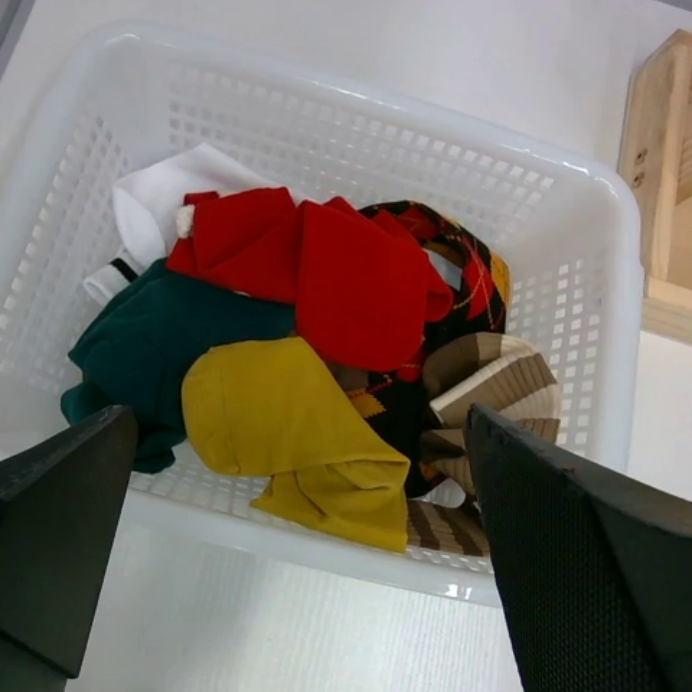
Along the line the hand is pointing, how far ahead of the fingertips does the basket at column 143, row 92 lie? -> 25.8 centimeters.
How far must the arm move sideways so the gripper is aligned with the basket at column 143, row 92? -> 9.4 centimeters to the left.
